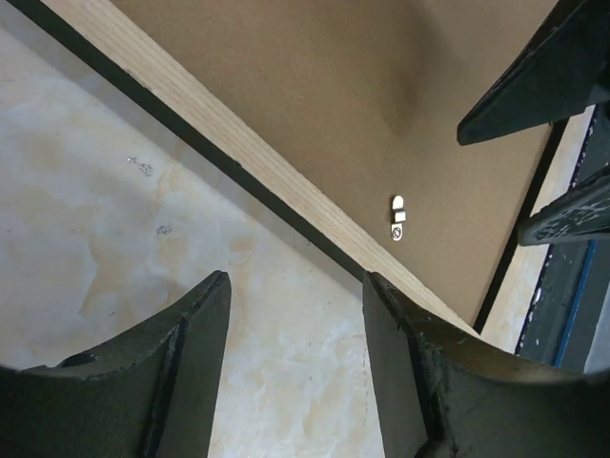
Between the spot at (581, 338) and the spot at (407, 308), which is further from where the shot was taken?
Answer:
the spot at (581, 338)
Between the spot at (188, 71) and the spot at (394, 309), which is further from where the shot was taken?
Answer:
the spot at (188, 71)
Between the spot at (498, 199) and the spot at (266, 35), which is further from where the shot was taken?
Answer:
the spot at (498, 199)
